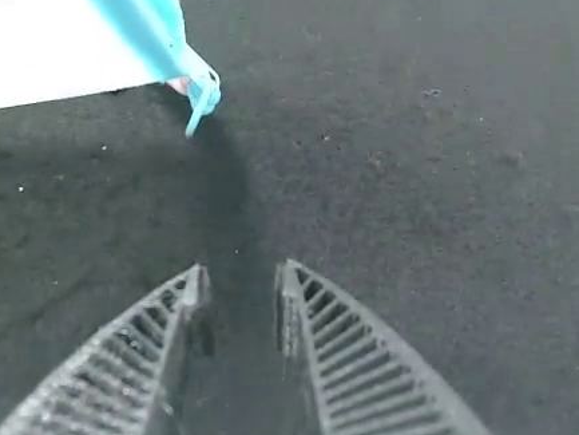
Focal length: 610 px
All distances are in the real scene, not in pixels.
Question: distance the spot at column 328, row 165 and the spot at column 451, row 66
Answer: 8.7 centimeters.

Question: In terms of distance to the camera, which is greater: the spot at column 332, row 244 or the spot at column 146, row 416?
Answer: The spot at column 332, row 244.

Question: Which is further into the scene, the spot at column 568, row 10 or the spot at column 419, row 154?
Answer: The spot at column 568, row 10.

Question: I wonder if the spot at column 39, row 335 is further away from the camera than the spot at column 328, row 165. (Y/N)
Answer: N.

